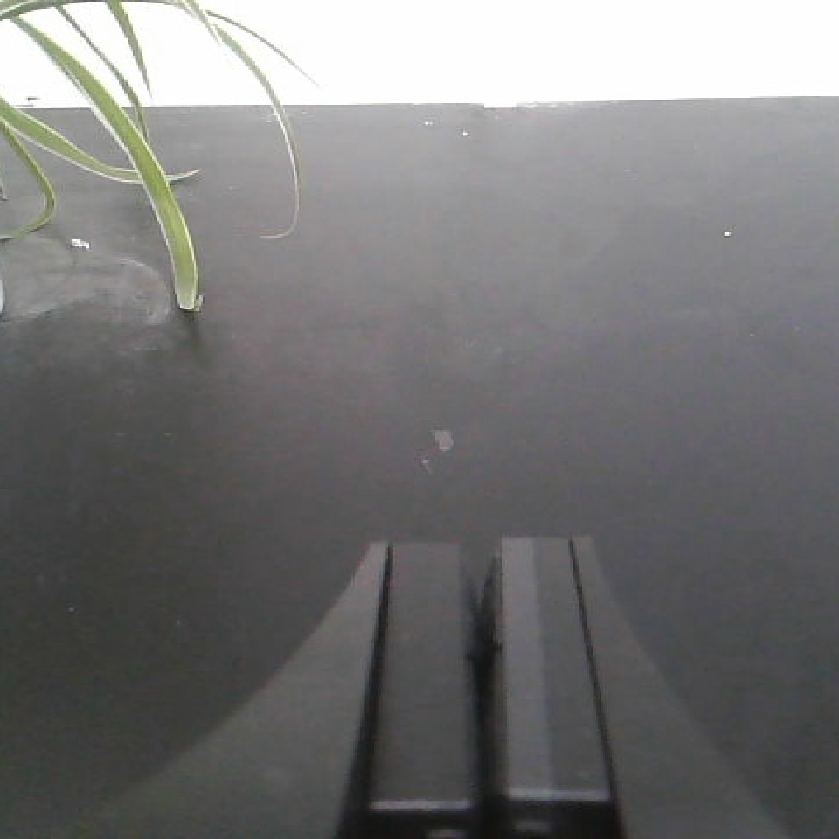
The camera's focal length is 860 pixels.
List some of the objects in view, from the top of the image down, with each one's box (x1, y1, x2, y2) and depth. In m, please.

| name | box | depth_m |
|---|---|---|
| black plastic object | [489, 538, 617, 839] | 0.081 |
| black plastic object | [572, 538, 785, 839] | 0.073 |
| black plastic object | [362, 544, 479, 839] | 0.081 |
| black plastic object | [72, 544, 388, 839] | 0.074 |

